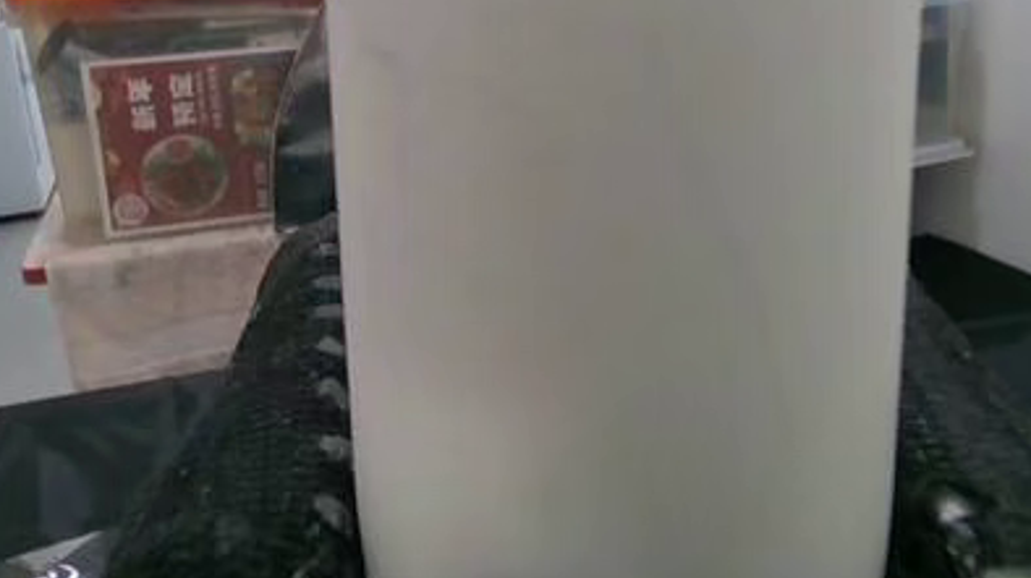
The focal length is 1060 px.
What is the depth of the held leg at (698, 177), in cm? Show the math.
Actual span ≈ 3.2 cm
Opposite edges: (338, 177), (909, 177)
Span in the image = 909 - 338 = 571 px
Distance = focal length · actual span / span in the image = 1060 · 3.2 / 571 = 5.9 cm
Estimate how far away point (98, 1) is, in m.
1.118
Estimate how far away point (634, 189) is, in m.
0.054
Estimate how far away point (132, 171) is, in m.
1.168
